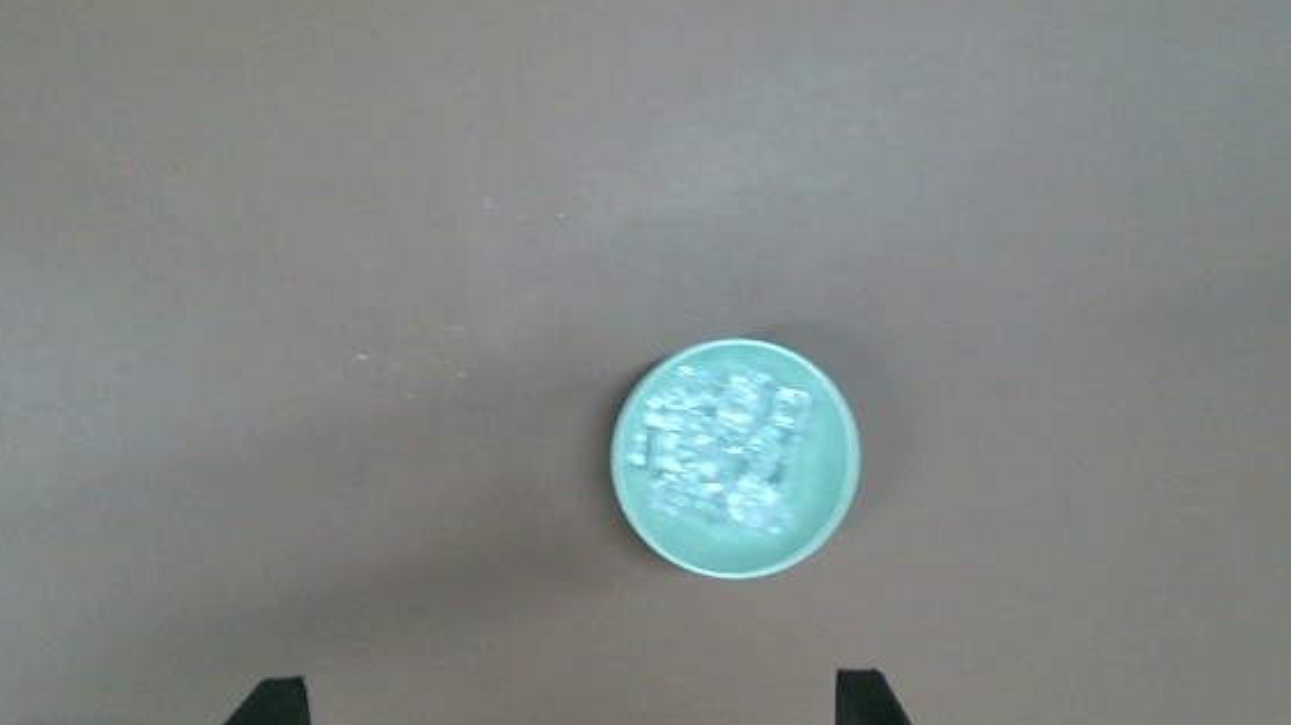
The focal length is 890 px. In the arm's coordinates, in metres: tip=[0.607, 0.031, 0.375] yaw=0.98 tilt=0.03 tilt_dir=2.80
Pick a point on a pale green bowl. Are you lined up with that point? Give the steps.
Pale green bowl: at (820, 486)
Going straight down, the gripper lands at: (615, 411)
Error right in the picture ≈ 0.119 m
Error up in the picture ≈ -0.042 m
Picture right, in the arm's axes = (cos(yaw), sin(yaw)) = (cos(0.98), sin(0.98)) = (0.557, 0.830)
Picture up, in the arm's axes = (-sin(yaw), cos(yaw)) = (-0.830, 0.557)
Move = error right × picture right + error up × picture up = 0.119 × (0.557, 0.830) + (-0.042) × (-0.830, 0.557) = (0.101, 0.075) m
New position = tip + move = (0.607, 0.031) + (0.101, 0.075) = (0.708, 0.106) m
Distance to move = √(0.101² + 0.075²) = 0.126 m
Lined up (within 0.02 m)? 0.126 ≥ 0.02, so no
